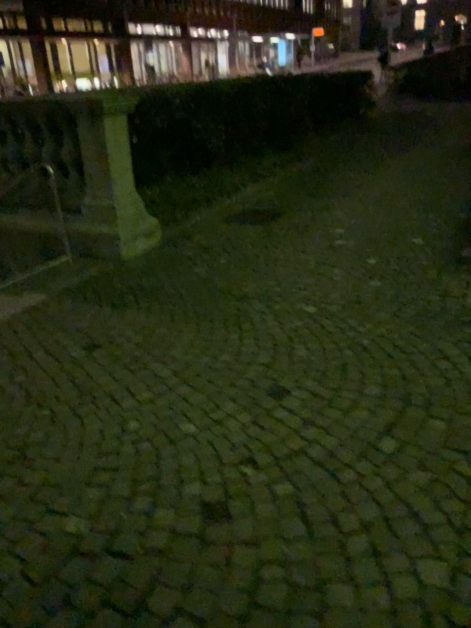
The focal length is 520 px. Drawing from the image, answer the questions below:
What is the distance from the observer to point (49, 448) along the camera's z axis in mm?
2416

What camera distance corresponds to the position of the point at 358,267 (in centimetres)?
430

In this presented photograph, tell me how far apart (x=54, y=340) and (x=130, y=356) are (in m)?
0.62

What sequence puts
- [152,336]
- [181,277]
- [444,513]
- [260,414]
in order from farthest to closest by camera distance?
[181,277], [152,336], [260,414], [444,513]

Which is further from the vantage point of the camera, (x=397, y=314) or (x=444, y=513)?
(x=397, y=314)

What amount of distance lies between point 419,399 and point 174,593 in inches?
60.7

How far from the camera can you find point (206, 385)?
9.36 ft

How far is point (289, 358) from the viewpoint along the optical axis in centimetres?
311

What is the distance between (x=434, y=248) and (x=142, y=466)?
342 cm

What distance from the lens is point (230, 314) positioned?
374 centimetres

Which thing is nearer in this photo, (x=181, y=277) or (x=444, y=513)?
(x=444, y=513)

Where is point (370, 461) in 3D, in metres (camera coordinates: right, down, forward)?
(0.58, 0.66, 2.23)

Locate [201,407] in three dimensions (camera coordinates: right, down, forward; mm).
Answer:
(-170, 510, 2646)

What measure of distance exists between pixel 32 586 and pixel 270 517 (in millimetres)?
864

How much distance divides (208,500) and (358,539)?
1.93 ft

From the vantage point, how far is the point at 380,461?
7.30 feet

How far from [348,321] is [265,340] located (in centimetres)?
62

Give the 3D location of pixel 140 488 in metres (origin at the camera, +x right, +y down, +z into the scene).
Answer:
(-0.39, 0.75, 2.15)

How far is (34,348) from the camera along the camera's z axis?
11.1ft

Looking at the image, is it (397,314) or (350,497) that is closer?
(350,497)

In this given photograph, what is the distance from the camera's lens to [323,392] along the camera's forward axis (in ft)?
9.00

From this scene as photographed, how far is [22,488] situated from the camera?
2.19m

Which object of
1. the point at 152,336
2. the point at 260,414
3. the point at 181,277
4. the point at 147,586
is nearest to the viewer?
the point at 147,586
